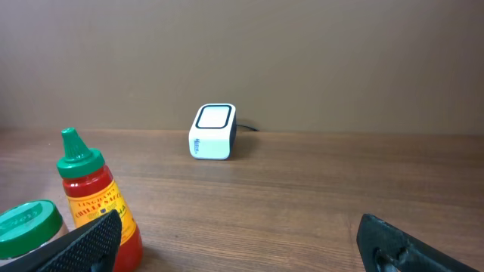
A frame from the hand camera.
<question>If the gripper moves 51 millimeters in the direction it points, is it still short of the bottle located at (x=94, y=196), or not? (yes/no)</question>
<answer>Yes.</answer>
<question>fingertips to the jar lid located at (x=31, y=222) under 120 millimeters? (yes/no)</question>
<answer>No.</answer>
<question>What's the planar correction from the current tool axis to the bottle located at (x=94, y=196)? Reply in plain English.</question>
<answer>Shift 145 millimeters left and 85 millimeters down.</answer>
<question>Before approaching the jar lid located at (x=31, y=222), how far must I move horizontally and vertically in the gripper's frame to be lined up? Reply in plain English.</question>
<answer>Go 226 millimeters left and 124 millimeters down.</answer>
